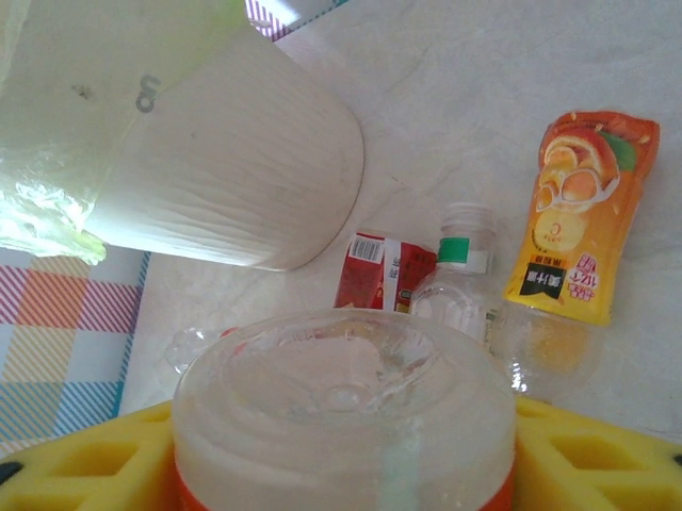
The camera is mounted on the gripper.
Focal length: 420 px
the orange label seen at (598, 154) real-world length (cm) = 12.2
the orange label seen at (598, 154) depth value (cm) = 24.0
